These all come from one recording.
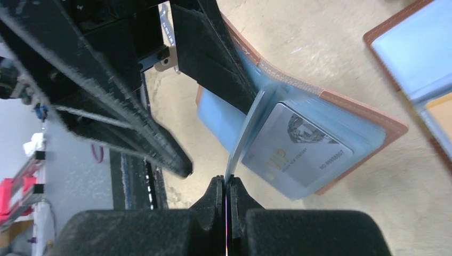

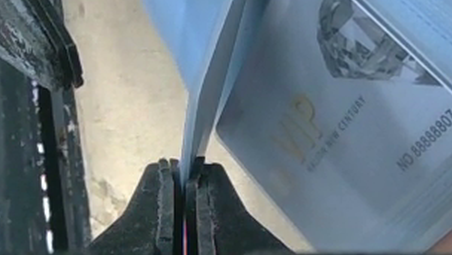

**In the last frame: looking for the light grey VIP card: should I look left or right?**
Right.

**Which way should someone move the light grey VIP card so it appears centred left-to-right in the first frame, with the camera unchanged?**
Left.

